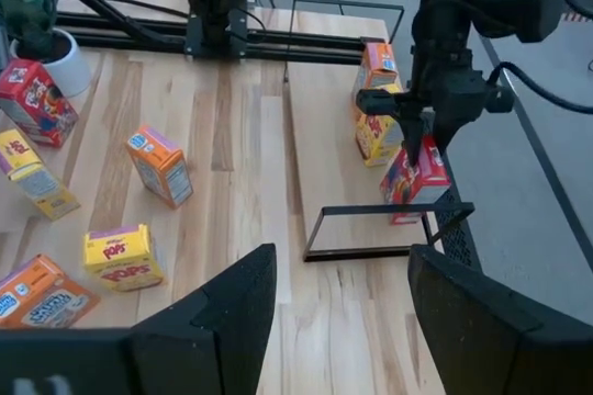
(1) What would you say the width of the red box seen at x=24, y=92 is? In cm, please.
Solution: 8 centimeters.
